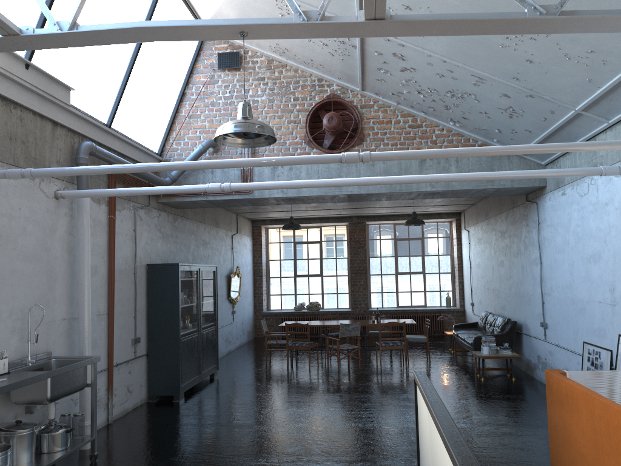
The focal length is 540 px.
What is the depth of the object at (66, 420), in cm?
606.6
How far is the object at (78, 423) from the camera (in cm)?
605.0
